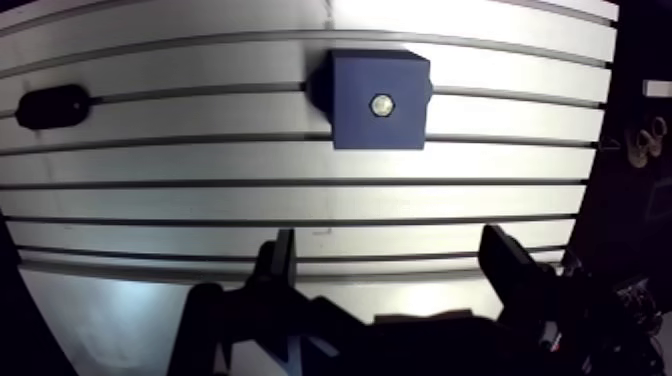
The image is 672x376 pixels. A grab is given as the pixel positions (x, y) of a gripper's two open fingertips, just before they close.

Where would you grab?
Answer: [[48, 79], [57, 133]]

